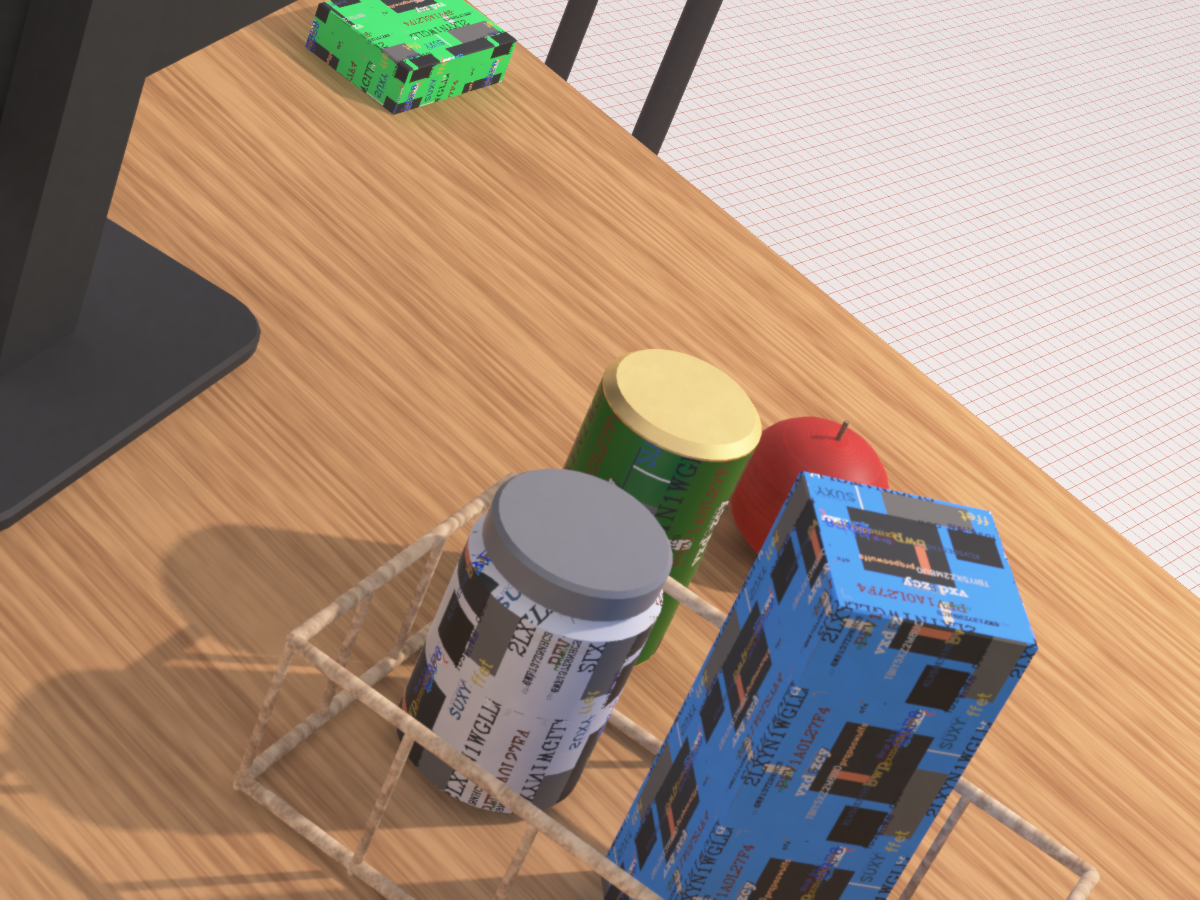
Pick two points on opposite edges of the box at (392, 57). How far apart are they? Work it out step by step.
Physical size ~ 10.6 cm
Endpoints: (319, 57), (510, 57)
Size in pixels = 510 - 319 = 191 px
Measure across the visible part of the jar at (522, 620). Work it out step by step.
Physical size ~ 7.3 cm
Endpoints: (448, 585), (629, 672)
Size in pixels = sqrt((629 - 448)**2 + (672 - 585)**2) = 201 px
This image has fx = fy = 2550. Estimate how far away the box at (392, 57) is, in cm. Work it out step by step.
Distance from the camera = focal length * physical size / size in pixels = 2550 * 10.6 / 191 = 141.5 cm
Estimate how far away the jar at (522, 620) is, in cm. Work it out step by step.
Distance from the camera = focal length * physical size / size in pixels = 2550 * 7.3 / 201 = 92.6 cm
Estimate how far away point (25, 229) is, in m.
0.993
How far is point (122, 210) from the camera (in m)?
1.178
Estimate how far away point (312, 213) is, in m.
1.231
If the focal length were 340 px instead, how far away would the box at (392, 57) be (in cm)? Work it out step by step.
Distance from the camera = focal length * physical size / size in pixels = 340 * 10.6 / 191 = 18.9 cm
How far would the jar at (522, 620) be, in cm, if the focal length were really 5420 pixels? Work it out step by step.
Distance from the camera = focal length * physical size / size in pixels = 5420 * 7.3 / 201 = 196.8 cm
